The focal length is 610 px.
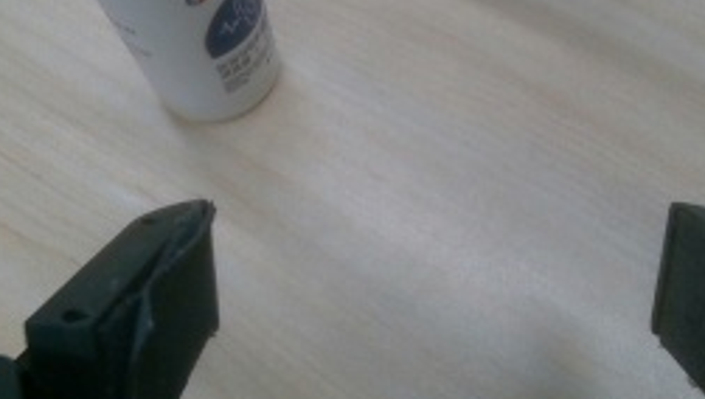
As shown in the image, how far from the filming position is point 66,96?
5.89 inches

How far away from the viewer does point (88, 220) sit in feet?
0.451

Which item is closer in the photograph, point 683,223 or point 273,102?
point 683,223

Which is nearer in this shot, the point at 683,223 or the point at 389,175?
the point at 683,223

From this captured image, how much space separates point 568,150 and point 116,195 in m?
0.103

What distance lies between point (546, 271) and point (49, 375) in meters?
0.097

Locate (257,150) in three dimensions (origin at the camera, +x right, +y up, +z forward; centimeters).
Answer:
(-2.2, 1.1, 14.2)

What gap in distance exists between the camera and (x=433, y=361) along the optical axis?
0.123m

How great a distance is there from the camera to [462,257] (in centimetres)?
13.1

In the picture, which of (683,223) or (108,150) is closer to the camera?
(683,223)

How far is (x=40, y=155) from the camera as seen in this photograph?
14.4cm

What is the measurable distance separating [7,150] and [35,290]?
1.41 inches

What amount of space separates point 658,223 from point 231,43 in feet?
0.324

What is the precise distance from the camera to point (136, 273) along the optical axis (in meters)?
0.073

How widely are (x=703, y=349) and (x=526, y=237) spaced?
52mm

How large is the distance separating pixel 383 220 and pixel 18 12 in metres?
0.110

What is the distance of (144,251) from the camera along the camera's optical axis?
0.257 ft

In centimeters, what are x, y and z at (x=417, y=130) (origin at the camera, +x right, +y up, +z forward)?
(1.5, 1.6, 14.2)

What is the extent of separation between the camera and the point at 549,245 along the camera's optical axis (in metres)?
0.131

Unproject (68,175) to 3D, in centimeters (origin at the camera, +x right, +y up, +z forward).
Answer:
(-6.5, 0.5, 14.2)

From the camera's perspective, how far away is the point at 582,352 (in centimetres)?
12.2
